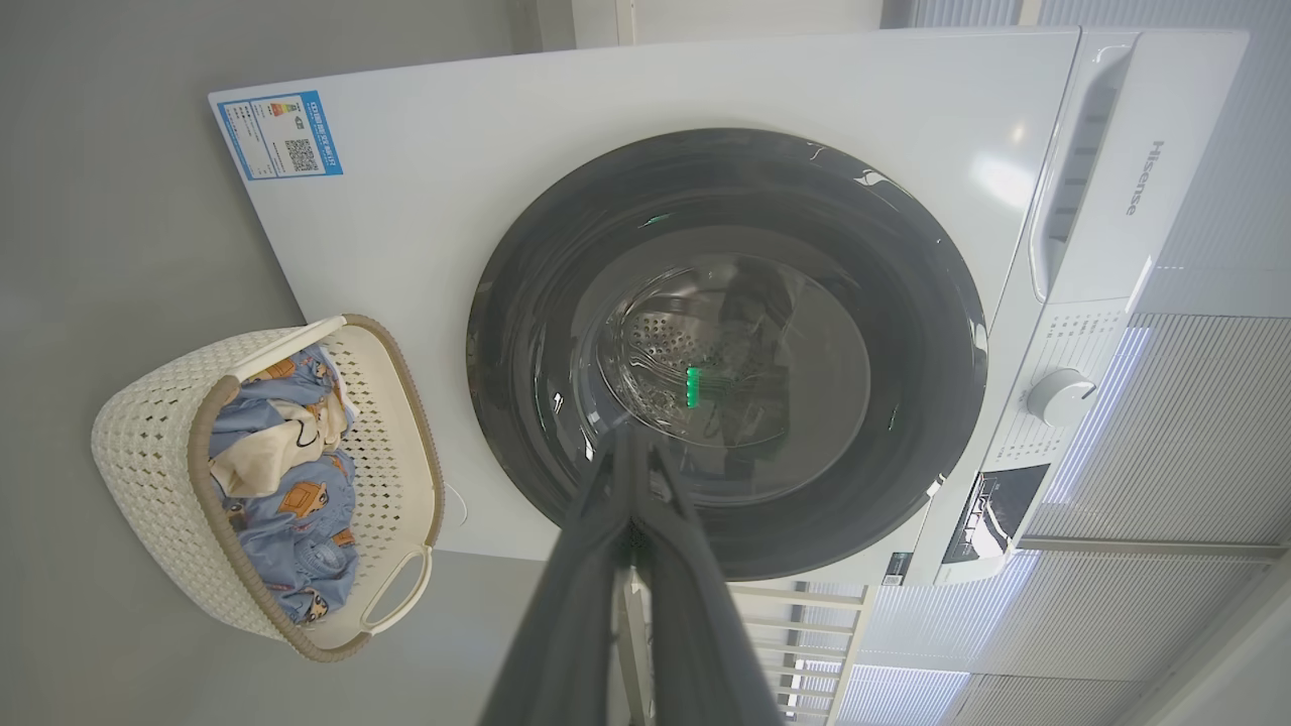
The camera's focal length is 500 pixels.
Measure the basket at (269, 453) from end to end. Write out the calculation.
True size ≈ 29.7 cm
Opposite edges: (217, 343), (362, 646)
Apparent size = √((362 − 217)² + (646 − 343)²) = 336 px
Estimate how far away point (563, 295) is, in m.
0.453
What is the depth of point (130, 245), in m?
0.390
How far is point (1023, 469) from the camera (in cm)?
48.9
